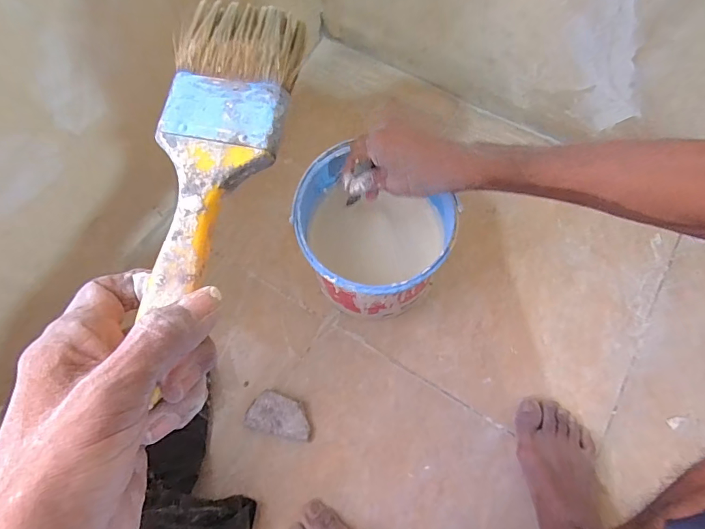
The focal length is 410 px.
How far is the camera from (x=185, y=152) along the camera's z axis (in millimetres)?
203

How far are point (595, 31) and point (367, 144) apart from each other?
368 mm

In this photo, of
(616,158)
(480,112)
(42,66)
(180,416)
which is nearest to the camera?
(180,416)

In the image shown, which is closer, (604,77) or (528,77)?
(604,77)

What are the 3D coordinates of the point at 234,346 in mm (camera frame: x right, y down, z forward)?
(-170, 118, 600)

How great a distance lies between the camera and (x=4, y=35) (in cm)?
35.8

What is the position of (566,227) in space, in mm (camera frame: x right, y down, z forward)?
(333, -58, 629)

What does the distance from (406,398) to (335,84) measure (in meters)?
0.556

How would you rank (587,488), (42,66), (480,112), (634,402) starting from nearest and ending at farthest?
(42,66) → (587,488) → (634,402) → (480,112)

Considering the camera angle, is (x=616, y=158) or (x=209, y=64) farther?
(x=616, y=158)

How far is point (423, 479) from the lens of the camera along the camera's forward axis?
1.755ft

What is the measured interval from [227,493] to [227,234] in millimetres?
366

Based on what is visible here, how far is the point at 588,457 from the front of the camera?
521 millimetres

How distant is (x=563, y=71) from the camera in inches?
22.67

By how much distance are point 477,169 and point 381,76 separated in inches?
18.72

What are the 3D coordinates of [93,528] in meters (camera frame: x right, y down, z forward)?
(-0.086, 0.087, 0.142)

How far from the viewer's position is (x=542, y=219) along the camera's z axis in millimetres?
642

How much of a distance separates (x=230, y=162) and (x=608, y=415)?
0.594 m

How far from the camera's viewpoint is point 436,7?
0.604m

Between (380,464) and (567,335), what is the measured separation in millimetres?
321

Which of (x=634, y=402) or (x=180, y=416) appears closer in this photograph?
(x=180, y=416)

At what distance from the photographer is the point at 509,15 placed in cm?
54.2

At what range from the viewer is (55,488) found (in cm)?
13.4
